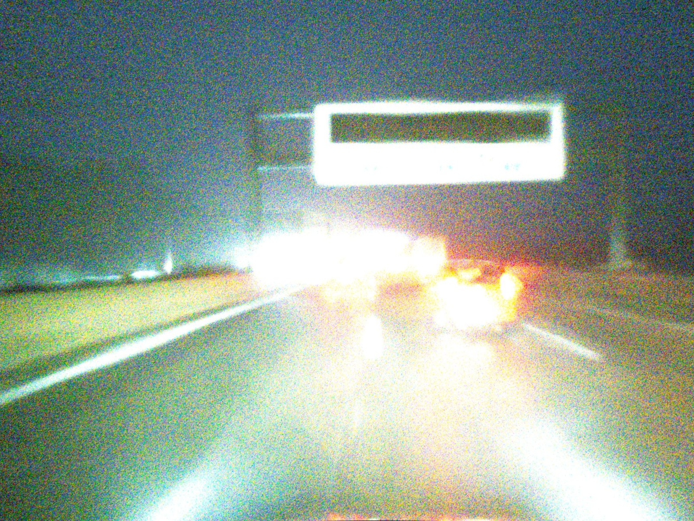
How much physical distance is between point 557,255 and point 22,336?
98.6 feet

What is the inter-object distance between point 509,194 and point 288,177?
11553 mm

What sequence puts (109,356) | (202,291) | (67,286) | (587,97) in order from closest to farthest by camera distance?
1. (109,356)
2. (67,286)
3. (202,291)
4. (587,97)

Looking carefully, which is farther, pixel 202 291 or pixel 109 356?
pixel 202 291

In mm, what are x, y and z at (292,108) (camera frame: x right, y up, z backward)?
(-2864, 7618, -37022)

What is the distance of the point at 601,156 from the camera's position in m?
36.5

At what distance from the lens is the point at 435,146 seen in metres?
36.2

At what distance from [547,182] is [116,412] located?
32227mm

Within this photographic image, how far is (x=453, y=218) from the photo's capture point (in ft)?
120

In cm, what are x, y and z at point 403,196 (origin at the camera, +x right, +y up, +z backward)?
(295, 319, -3651)

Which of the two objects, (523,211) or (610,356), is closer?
(610,356)

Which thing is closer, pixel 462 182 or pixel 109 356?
pixel 109 356

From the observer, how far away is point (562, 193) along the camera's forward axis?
3605cm

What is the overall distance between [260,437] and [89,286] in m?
8.90

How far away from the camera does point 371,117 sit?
3644cm

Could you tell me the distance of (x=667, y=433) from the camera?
20.2ft

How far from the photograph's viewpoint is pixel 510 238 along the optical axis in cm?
3643

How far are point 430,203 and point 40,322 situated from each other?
89.8 ft

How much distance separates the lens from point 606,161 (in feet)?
120

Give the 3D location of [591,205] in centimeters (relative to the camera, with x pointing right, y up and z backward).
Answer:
(1262, 269, -3560)

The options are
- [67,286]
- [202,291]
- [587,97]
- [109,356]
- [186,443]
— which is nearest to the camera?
[186,443]

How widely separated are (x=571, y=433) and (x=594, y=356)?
519 centimetres

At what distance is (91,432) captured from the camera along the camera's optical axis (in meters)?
6.21
